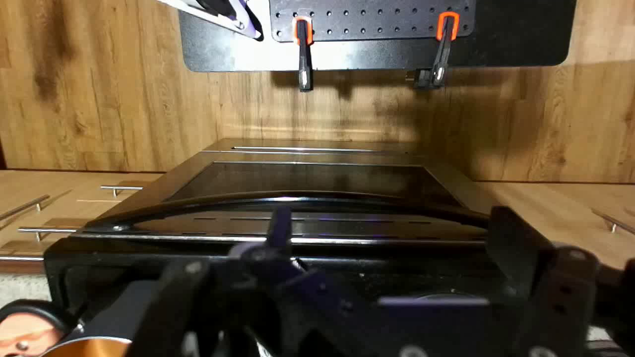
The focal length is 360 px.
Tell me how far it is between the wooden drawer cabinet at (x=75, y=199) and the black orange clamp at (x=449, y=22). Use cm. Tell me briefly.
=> Approximately 106.9 cm.
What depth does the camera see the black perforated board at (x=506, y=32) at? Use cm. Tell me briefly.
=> Maybe 53.5 cm.
